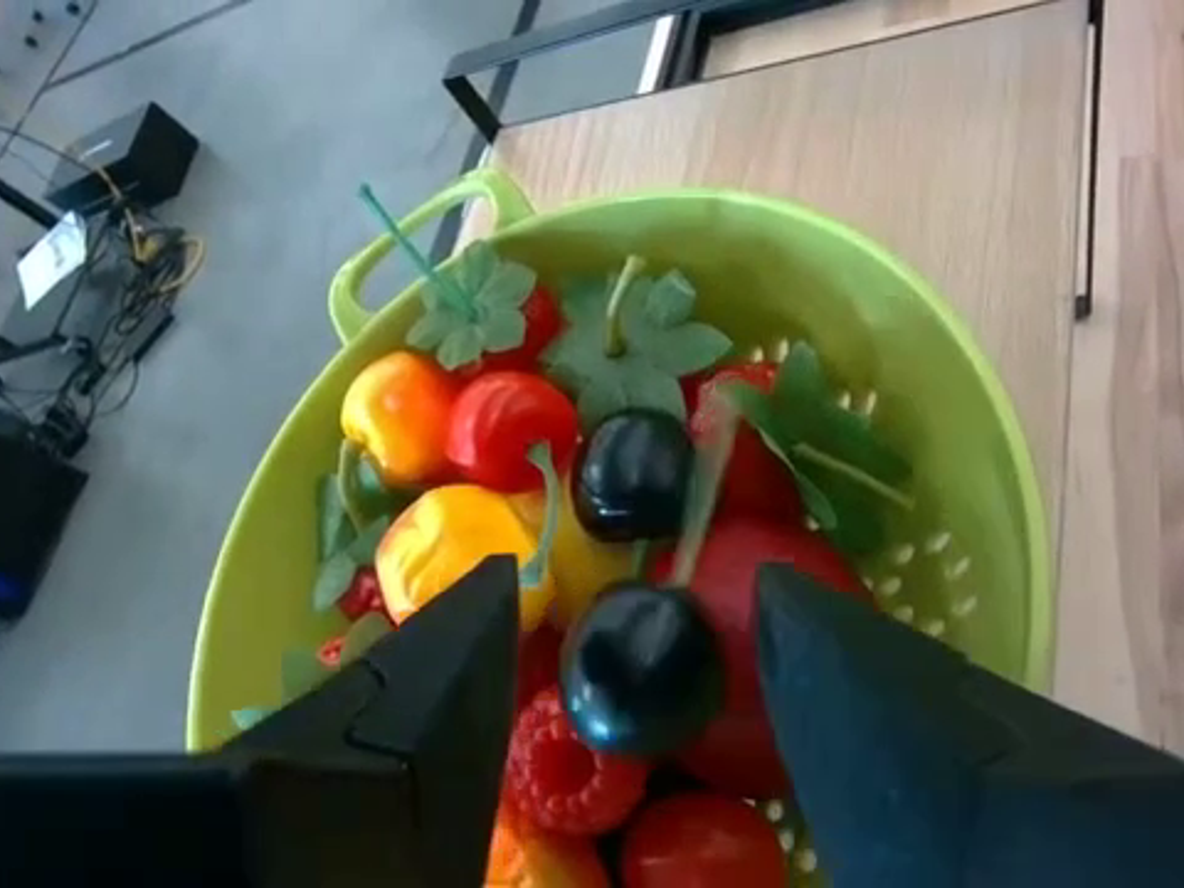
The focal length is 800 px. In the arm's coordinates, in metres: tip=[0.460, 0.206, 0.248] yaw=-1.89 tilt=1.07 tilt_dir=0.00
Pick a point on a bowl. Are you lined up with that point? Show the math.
Bowl: pixel (953, 469)
Where the gripper would land if lowered vertically: (645, 597)
Offset right in the image ≈ 0.043 m
Offset up in the image ≈ 0.024 m
Image right, in the arm's axes = (cos(yaw), sin(yaw)) = (cos(-1.89), sin(-1.89)) = (-0.314, -0.949)
Image up, in the arm's axes = (-sin(yaw), cos(yaw)) = (0.949, -0.314)
Move = offset right × image right + offset up × image up = 0.043 × (-0.314, -0.949) + 0.024 × (0.949, -0.314) = (0.009, -0.048) m
New position = tip + move = (0.460, 0.206) + (0.009, -0.048) = (0.469, 0.158) m
Distance to move = √(0.009² + (-0.048)²) = 0.049 m
Lined up (within 0.02 m)? 0.049 ≥ 0.02, so no
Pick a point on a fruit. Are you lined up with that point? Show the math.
Fruit: pixel (583, 568)
Where the gripper would land if lowered vertically: (645, 597)
Offset right in the image ≈ -0.021 m
Offset up in the image ≈ 0.019 m
Image right, in the arm's axes = (cos(yaw), sin(yaw)) = (cos(-1.89), sin(-1.89)) = (-0.314, -0.949)
Image up, in the arm's axes = (-sin(yaw), cos(yaw)) = (0.949, -0.314)
Move = offset right × image right + offset up × image up = -0.021 × (-0.314, -0.949) + 0.019 × (0.949, -0.314) = (0.025, 0.014) m
New position = tip + move = (0.460, 0.206) + (0.025, 0.014) = (0.485, 0.220) m
Distance to move = √(0.025² + 0.014²) = 0.029 m
Lined up (within 0.02 m)? 0.029 ≥ 0.02, so no
